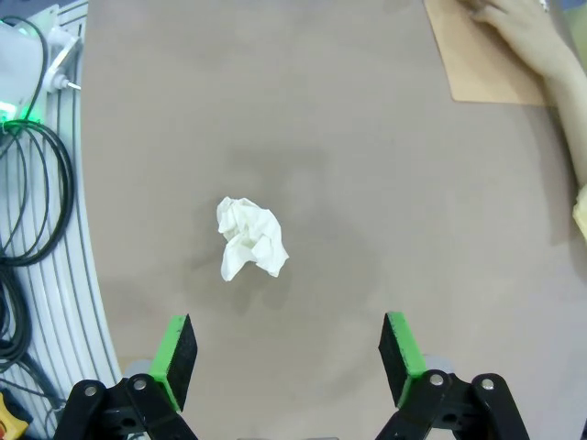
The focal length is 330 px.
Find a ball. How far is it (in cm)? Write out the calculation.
Pixel: (249, 237)
Edges: (225, 239), (281, 234)
Size in the image = √((281 - 225)² + (239 - 234)²) = 56 px
Physical size ≈ 4.3 cm
Distance = focal length × physical size / size in the image = 330 × 4.3 / 56 = 25.3 cm
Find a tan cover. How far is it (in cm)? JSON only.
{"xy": [485, 63], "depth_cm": 27.1}
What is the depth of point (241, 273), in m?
0.266
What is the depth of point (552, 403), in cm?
29.6
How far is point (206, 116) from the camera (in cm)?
26.0
